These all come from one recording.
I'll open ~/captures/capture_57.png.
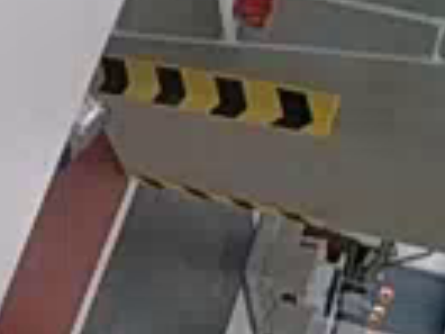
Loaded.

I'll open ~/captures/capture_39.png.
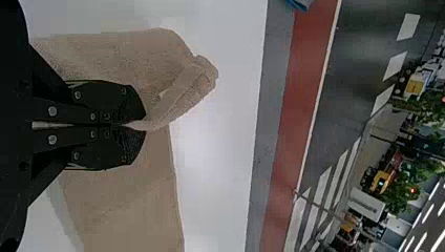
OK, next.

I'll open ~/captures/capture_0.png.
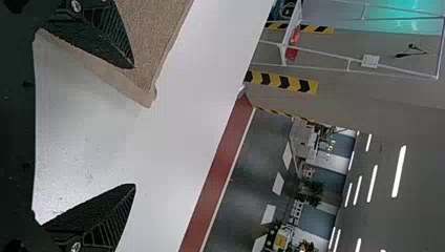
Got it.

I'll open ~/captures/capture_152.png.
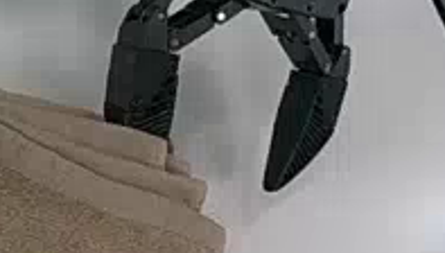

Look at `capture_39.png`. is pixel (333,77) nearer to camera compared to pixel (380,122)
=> yes
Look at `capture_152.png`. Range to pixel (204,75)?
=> 34 cm
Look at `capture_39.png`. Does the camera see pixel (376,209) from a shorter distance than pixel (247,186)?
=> no
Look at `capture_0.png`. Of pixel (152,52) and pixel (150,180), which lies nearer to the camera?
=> pixel (152,52)
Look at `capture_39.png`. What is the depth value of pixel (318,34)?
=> 240 cm
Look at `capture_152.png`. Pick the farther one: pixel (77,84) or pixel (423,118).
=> pixel (423,118)
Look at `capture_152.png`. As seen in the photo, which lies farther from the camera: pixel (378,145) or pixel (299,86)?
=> pixel (378,145)
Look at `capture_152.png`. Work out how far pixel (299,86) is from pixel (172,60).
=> 11 cm
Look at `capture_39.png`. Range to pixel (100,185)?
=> 32 cm
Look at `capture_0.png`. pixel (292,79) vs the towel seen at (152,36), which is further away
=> pixel (292,79)
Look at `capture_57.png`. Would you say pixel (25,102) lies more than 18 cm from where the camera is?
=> yes
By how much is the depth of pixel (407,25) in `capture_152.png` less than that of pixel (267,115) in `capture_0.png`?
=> 346 cm
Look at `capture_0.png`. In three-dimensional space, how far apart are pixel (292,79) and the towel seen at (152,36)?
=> 207 cm
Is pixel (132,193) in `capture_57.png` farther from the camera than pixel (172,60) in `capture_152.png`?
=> yes
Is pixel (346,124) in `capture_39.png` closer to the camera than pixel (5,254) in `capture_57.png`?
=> no
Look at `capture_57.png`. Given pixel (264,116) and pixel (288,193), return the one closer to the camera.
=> pixel (264,116)
